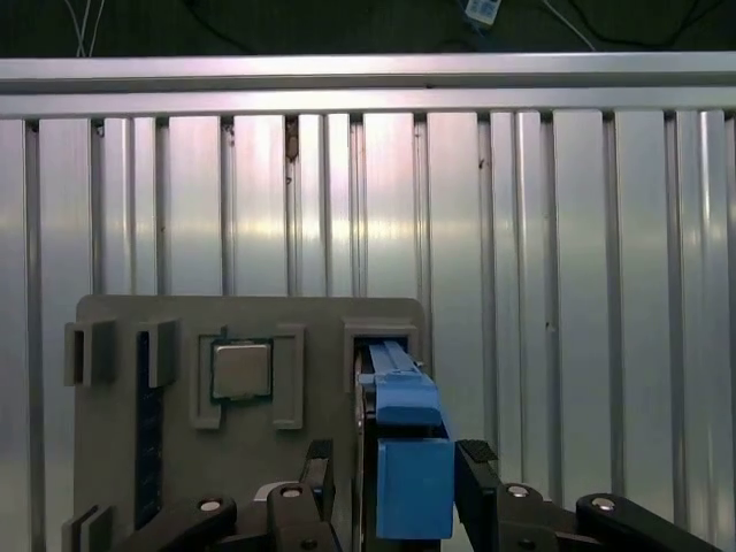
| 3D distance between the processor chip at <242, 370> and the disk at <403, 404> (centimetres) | 16.4 |
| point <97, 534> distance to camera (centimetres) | 25.3 |
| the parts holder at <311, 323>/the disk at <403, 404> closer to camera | disk |
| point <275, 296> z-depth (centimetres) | 27.9 |
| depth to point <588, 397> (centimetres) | 28.3 |
